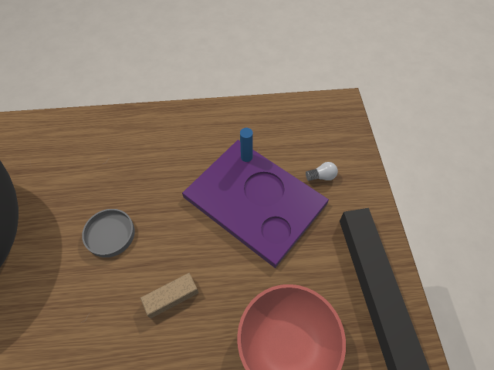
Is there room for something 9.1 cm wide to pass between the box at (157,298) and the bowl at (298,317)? no
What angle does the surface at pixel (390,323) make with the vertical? 90°
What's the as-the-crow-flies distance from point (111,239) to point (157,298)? 9.0 cm
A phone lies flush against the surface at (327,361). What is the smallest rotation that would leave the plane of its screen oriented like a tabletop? 52°
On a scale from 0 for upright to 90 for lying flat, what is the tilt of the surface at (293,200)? 90°
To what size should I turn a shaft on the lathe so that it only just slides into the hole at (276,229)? 3.1 cm
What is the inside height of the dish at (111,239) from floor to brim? 0.7 cm
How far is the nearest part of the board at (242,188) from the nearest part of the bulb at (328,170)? 0.7 cm
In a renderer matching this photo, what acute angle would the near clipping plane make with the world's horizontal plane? 31°
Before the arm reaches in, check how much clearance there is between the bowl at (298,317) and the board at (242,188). 3.0 cm
